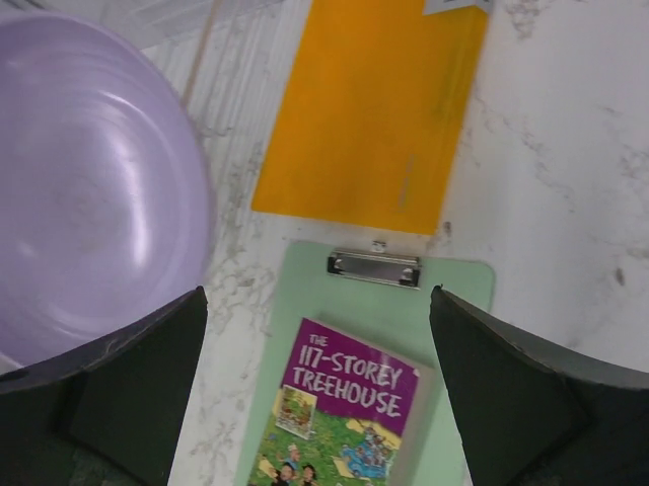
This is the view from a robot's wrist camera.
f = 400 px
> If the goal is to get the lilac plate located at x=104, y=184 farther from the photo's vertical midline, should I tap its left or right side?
right
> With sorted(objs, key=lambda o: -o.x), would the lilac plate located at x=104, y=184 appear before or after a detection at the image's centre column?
after
